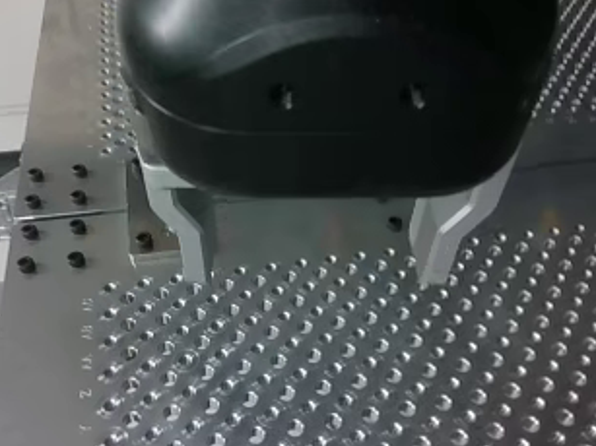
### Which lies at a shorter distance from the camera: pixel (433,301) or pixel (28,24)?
pixel (433,301)

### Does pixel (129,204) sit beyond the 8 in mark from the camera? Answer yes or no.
yes

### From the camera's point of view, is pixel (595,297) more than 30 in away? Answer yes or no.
no

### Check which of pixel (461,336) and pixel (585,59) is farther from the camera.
pixel (585,59)

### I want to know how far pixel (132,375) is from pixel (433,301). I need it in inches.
7.2 in

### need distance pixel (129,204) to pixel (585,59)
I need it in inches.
18.7 in

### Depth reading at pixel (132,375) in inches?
12.3 in

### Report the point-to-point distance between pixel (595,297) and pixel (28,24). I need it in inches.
54.9 in

